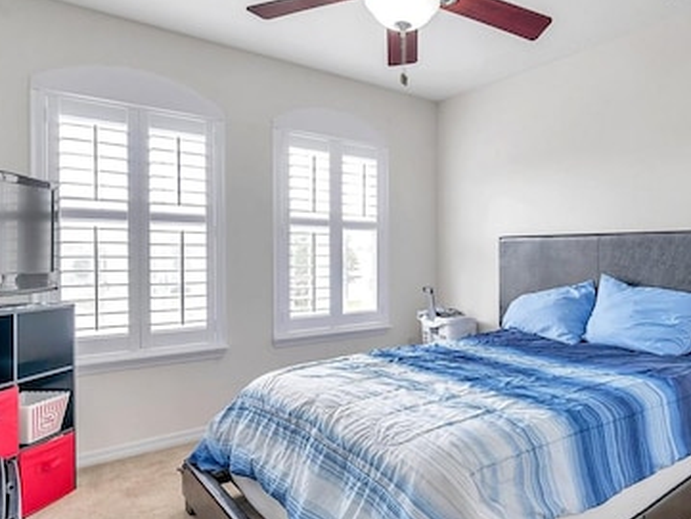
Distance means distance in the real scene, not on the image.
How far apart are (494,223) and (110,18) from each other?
300cm

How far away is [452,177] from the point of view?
4.63 metres

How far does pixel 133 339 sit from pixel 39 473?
2.85 feet

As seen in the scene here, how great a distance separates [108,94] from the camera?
342 centimetres

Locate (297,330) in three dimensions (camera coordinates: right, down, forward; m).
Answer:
(-0.32, 0.55, 4.07)

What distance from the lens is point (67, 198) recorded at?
3.35 m

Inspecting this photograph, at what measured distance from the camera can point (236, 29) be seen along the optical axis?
350cm

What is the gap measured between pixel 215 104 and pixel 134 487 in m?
2.41

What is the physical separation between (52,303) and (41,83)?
49.0 inches

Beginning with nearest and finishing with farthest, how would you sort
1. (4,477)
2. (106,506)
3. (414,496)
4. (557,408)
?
(414,496)
(557,408)
(4,477)
(106,506)

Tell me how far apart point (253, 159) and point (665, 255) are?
2.86 m

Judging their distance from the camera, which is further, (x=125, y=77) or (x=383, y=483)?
(x=125, y=77)

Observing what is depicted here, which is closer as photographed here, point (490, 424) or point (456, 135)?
point (490, 424)

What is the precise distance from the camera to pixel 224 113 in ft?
12.4

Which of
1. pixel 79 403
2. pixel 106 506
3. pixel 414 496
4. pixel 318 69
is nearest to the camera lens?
pixel 414 496

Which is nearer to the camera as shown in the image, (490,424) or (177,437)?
(490,424)

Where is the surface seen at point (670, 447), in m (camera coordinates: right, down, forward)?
(1.34, 0.78, 1.87)

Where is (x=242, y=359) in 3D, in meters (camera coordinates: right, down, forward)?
(-0.68, 0.71, 3.84)

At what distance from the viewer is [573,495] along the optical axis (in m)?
1.52

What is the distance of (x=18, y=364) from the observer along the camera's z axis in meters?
2.97

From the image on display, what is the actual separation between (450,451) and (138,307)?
103 inches

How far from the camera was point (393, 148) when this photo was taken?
14.8 feet

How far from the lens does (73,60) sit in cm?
336
